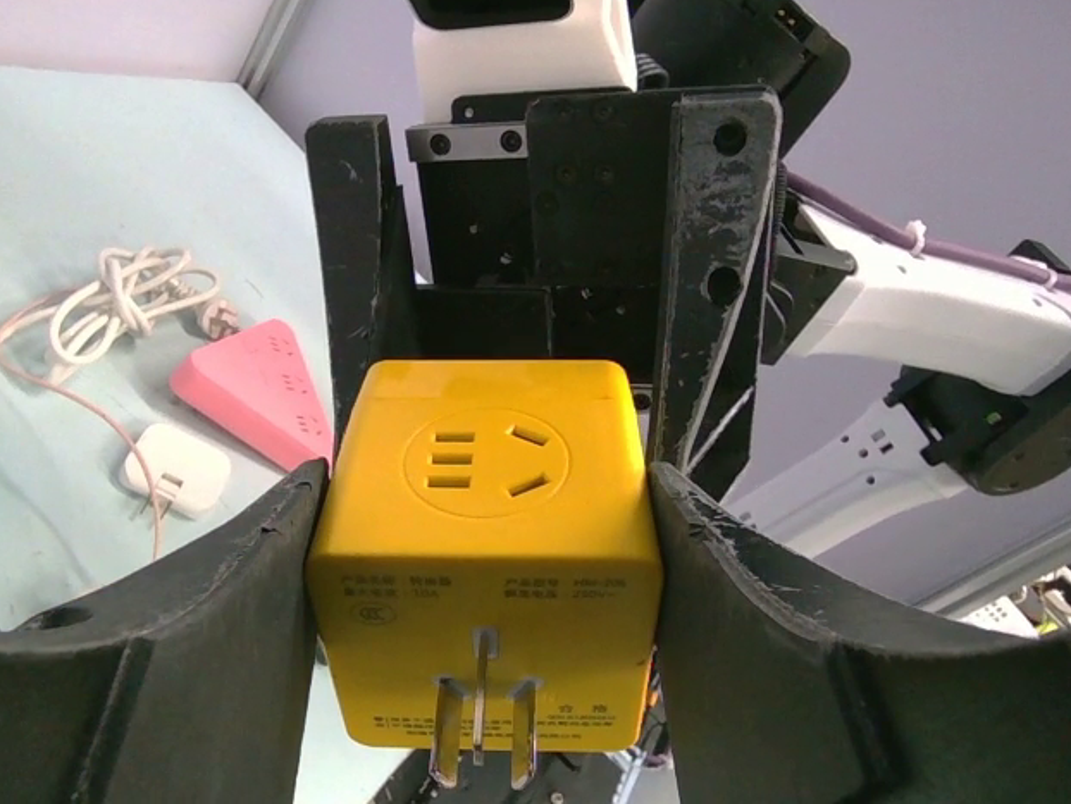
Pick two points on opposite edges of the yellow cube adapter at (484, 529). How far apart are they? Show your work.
True span ≈ 7.7 cm
Edges: (484, 360), (484, 748)
Span in the image = 748 − 360 = 388 px
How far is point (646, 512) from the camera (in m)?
0.126
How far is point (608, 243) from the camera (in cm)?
19.6
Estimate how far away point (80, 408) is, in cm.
51.0
